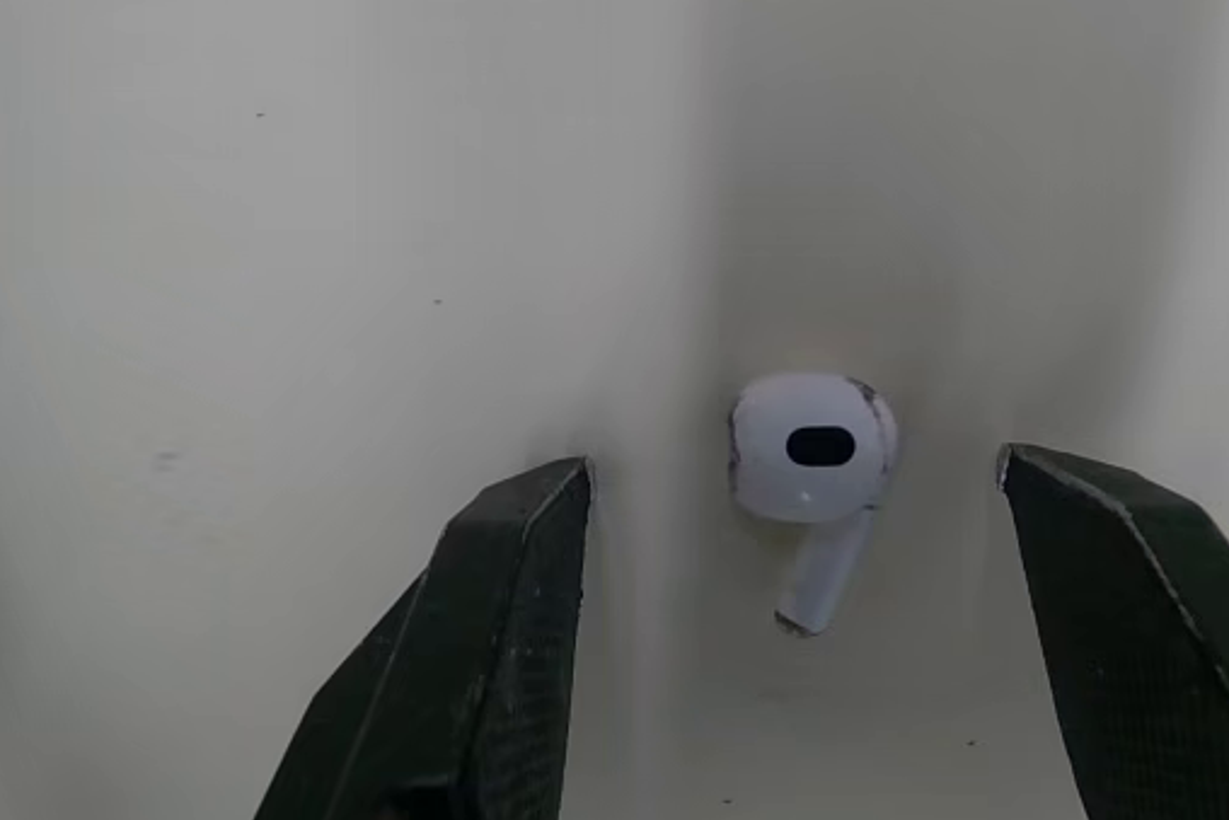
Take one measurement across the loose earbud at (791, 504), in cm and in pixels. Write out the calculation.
Physical size ≈ 1.4 cm
Opposite edges: (741, 504), (876, 504)
Size in pixels = 876 − 741 = 135 px
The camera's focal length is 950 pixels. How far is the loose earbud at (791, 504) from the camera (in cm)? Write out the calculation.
Distance = focal length × physical size ÷ size in pixels = 950 × 1.4 ÷ 135 = 9.9 cm
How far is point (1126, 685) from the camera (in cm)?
7.4
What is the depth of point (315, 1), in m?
0.09
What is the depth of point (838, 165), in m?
0.09
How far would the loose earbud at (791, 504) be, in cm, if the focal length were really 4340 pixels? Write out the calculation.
Distance = focal length × physical size ÷ size in pixels = 4340 × 1.4 ÷ 135 = 45.0 cm
